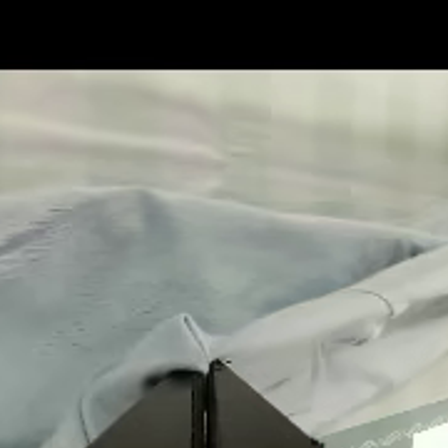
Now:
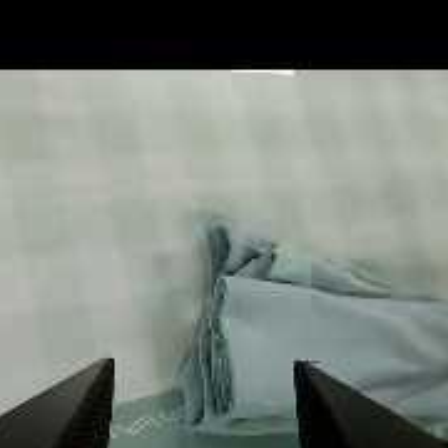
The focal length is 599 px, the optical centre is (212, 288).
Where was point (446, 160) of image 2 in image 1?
out of view
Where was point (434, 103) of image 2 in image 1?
out of view
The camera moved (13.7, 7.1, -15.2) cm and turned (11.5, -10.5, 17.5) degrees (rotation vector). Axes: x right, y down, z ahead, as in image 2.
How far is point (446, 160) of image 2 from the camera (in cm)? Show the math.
Match in image 1: out of view, so can't triangulate
Depth: about 69.2 cm
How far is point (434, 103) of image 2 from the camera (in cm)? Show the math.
Match in image 1: out of view, so can't triangulate
Depth: about 70.8 cm
